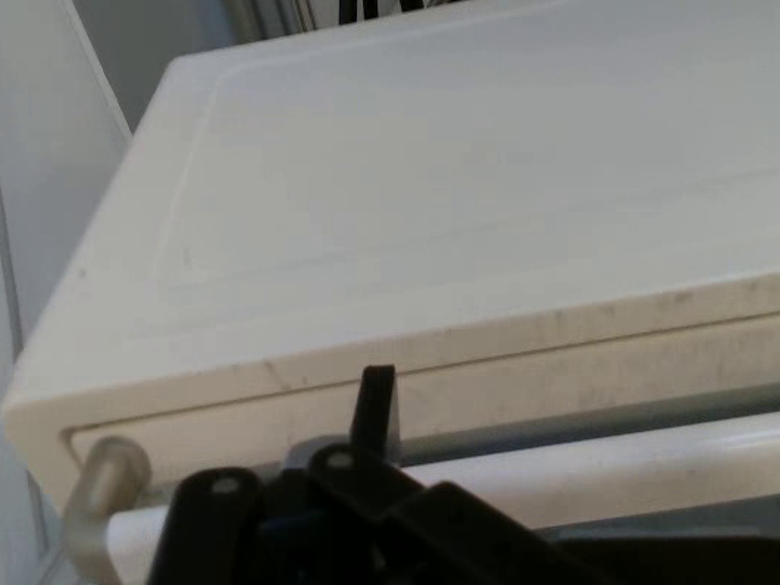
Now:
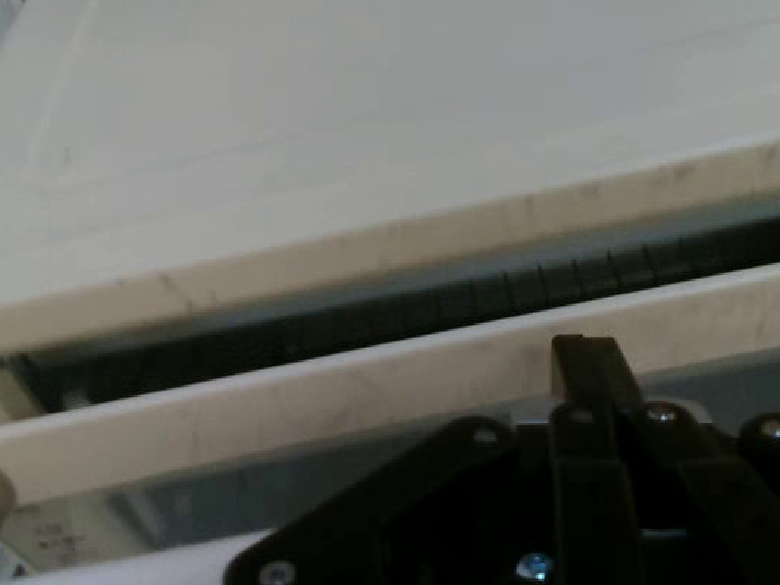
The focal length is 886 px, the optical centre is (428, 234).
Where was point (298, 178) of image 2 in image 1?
[374, 287]
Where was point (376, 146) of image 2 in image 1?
[437, 262]
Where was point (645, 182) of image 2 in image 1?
[652, 305]
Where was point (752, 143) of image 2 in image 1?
[738, 277]
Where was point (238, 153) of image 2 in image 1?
[326, 263]
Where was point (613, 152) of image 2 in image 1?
[627, 278]
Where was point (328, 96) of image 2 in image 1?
[399, 217]
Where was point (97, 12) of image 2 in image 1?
[207, 132]
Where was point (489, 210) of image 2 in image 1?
[526, 321]
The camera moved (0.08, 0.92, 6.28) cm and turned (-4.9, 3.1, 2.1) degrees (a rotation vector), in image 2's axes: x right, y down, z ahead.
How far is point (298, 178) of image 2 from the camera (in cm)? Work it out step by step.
In image 1: (374, 287)
Lens distortion: small
Without the rotation = (374, 287) rotated by (4.9, -3.1, -2.1) degrees = (326, 214)
Disparity in y = 214 - 178 = 36 px
Pixels from centre = 214 - 234 = -20 px
Depth = (focal length · move down - pixels from centre · move ahead) / disparity = (886 · 0.92 - (-20) · 6.28) / 36 = (815.12 - (-125.6)) / 36 = 940.72 / 36 = 26.1 cm
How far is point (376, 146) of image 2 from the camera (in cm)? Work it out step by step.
In image 1: (437, 262)
Lens distortion: small
Without the rotation = (437, 262) rotated by (4.9, -3.1, -2.1) degrees = (389, 187)
Disparity in y = 187 - 146 = 41 px
Pixels from centre = 187 - 234 = -47 px
Depth = (focal length · move down - pixels from centre · move ahead) / disparity = (886 · 0.92 - (-47) · 6.28) / 41 = (815.12 - (-295.16)) / 41 = 1110.28 / 41 = 27.1 cm
